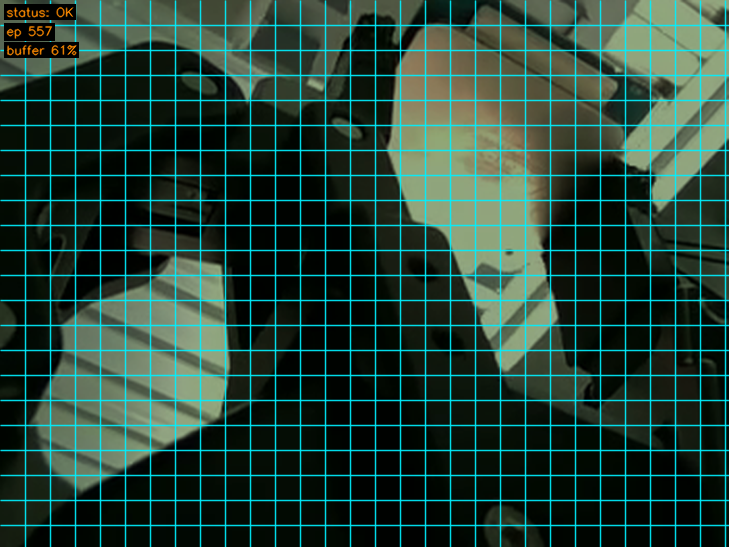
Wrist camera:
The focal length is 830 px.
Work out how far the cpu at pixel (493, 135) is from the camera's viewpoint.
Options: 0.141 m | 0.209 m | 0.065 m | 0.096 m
0.141 m
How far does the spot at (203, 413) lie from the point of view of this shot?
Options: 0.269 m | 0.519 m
0.519 m
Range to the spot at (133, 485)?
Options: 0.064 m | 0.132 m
0.064 m
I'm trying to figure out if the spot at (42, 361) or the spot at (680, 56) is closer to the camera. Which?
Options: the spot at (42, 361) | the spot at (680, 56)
the spot at (42, 361)
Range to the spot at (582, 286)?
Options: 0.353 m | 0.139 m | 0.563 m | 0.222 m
0.139 m
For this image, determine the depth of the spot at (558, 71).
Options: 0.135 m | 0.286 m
0.135 m
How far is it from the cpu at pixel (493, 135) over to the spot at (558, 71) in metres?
0.016 m
